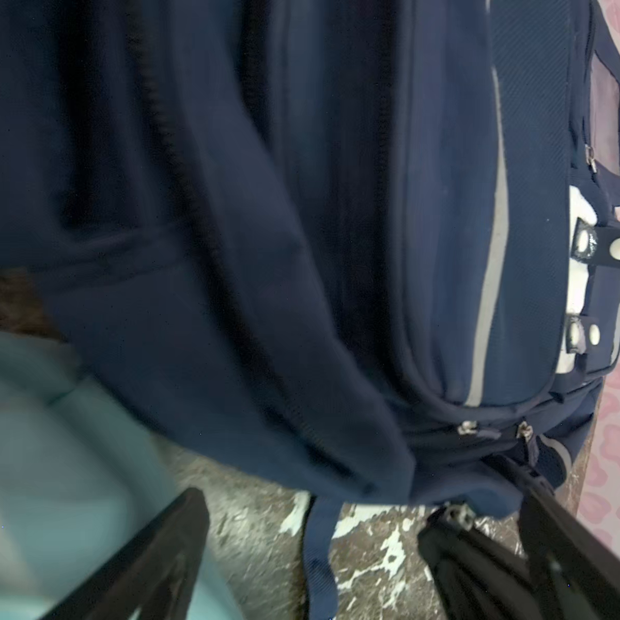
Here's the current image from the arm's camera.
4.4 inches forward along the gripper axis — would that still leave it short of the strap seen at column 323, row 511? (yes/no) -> no
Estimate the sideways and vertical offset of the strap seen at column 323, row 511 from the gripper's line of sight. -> left: 0.9 inches, down: 4.3 inches
